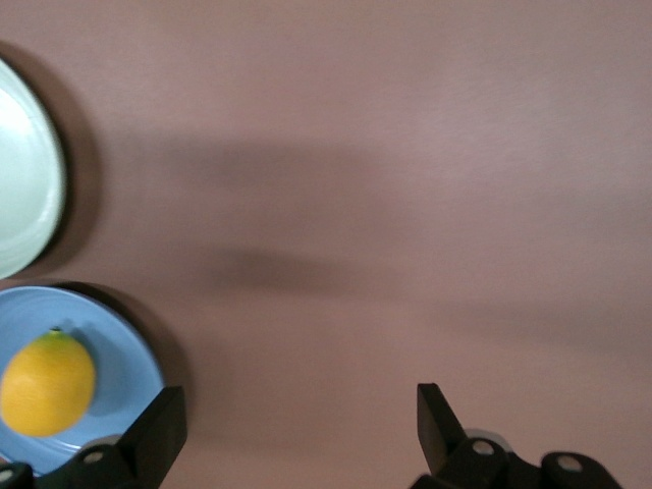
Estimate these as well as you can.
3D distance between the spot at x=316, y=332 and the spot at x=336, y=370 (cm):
3.9
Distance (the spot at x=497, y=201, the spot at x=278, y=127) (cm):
17.2
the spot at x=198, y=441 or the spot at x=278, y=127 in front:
spot at x=278, y=127
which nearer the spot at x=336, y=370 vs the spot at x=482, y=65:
spot at x=482, y=65
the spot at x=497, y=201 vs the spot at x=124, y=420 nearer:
spot at x=497, y=201
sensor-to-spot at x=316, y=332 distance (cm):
33.3
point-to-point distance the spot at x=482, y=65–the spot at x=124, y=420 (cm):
42.4
